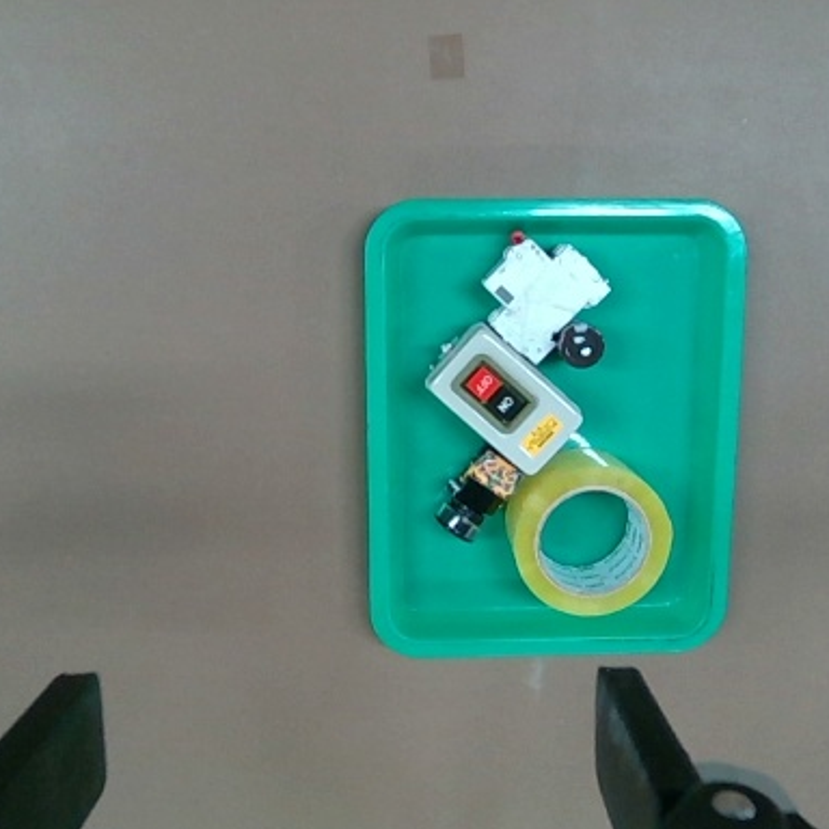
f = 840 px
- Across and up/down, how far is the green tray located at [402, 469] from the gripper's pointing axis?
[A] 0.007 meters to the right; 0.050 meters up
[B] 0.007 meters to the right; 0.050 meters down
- B
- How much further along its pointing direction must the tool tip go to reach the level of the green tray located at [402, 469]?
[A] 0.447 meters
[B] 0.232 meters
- A
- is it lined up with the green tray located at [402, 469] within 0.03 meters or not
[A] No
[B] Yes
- A
